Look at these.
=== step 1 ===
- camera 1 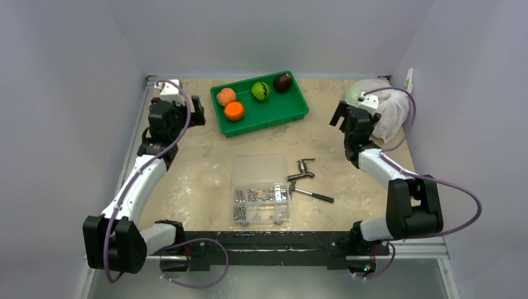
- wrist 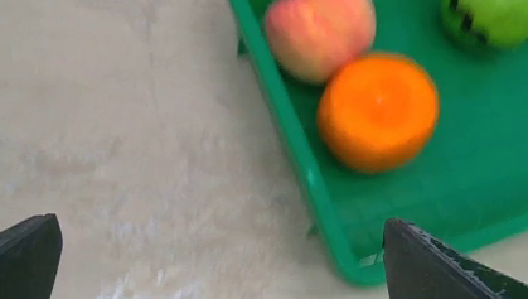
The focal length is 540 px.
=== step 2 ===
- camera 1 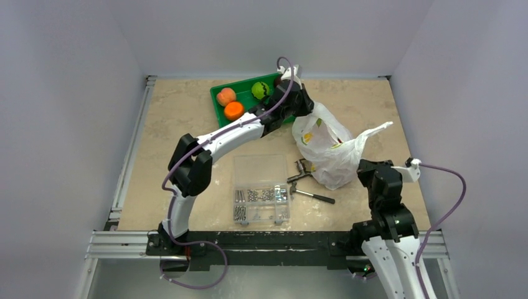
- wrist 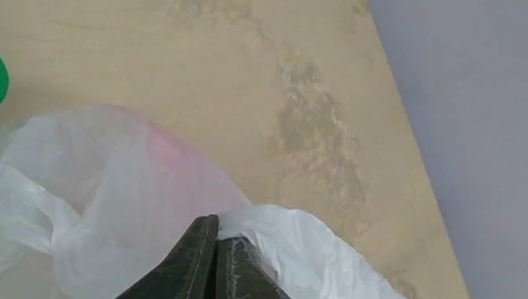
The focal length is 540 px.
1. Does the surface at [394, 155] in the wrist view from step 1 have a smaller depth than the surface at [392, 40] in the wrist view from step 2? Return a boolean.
true
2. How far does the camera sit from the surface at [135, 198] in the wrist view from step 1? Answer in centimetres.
37.4
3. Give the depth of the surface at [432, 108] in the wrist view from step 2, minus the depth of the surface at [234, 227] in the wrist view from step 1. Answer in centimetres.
20.1
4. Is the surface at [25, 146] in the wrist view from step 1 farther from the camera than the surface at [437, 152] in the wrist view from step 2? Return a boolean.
false
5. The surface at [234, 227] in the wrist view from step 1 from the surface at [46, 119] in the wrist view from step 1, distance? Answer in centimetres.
15.9
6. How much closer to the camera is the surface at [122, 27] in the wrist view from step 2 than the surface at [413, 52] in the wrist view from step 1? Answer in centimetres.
7.2
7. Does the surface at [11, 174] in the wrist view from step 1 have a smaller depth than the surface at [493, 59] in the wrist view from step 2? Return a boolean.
true
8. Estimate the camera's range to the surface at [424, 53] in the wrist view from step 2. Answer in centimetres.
56.8
